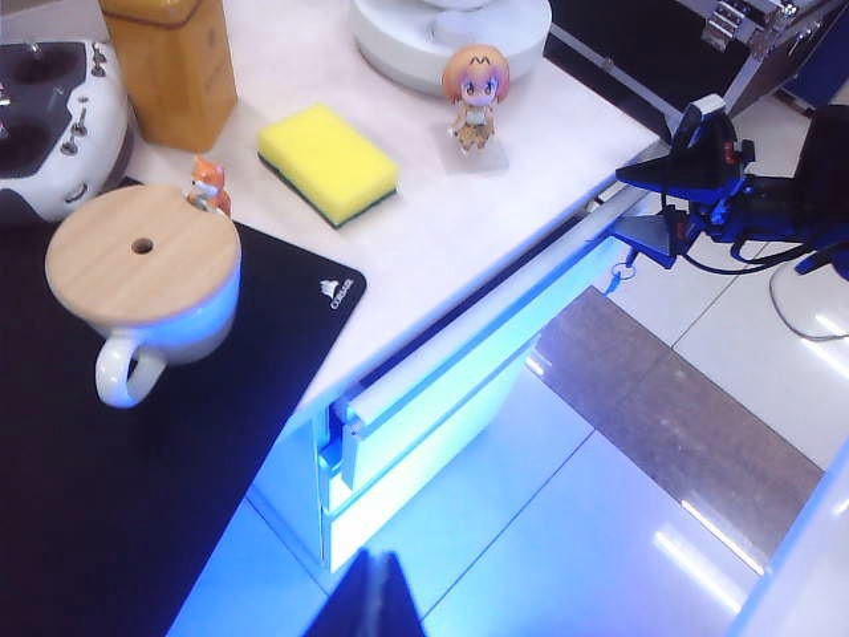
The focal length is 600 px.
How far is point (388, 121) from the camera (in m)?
0.57
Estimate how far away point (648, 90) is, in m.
1.73
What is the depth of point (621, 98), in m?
1.84
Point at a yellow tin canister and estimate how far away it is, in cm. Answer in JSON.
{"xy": [173, 60], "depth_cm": 43.9}
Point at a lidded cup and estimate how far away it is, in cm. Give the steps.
Position in the image: (143, 272)
Opposite edges: (113, 191), (190, 362)
Apparent size = sqrt((190 - 113)**2 + (362 - 191)**2) = 188 px
Real size ~ 11.4 cm
Distance = focal length * real size / apparent size = 600 * 11.4 / 188 = 36.4 cm
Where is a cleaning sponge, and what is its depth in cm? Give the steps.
Position in the image: (328, 162)
Opposite edges: (281, 119), (375, 204)
Apparent size = sqrt((375 - 281)**2 + (204 - 119)**2) = 127 px
Real size ~ 10.4 cm
Distance = focal length * real size / apparent size = 600 * 10.4 / 127 = 49.1 cm
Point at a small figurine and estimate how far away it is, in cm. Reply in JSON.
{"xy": [475, 93], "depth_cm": 49.6}
